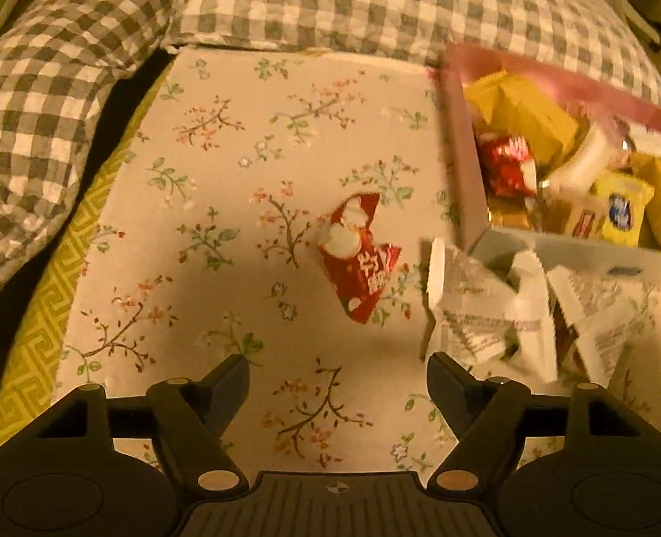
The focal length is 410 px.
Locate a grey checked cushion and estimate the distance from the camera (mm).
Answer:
(1, 121), 209 mm

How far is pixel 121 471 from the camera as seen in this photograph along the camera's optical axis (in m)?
0.058

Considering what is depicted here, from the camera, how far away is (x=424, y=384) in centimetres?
21.7

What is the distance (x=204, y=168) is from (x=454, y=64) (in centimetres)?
21.0

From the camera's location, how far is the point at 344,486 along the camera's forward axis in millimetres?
60

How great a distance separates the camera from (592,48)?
306 millimetres

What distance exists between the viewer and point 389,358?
223 mm

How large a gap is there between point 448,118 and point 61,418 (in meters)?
0.317

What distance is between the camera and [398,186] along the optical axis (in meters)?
0.275

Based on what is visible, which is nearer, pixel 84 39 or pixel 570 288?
pixel 570 288

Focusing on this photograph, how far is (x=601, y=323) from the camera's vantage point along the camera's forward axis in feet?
0.625

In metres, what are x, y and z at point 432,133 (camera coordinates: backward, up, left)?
(-0.302, 0.106, -0.080)

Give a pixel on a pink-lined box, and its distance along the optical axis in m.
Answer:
[606, 262], 0.228 m

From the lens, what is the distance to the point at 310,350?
221 millimetres

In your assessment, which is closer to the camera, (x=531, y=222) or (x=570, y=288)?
(x=570, y=288)

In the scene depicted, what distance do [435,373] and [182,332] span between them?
14.7 centimetres

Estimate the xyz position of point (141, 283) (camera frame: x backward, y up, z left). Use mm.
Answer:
(-226, -9, 113)

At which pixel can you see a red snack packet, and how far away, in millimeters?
(356, 260), 210 millimeters

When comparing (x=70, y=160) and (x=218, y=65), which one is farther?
(x=218, y=65)

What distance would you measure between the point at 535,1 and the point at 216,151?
0.345 m

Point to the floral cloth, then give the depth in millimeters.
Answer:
[240, 193], 260 millimeters
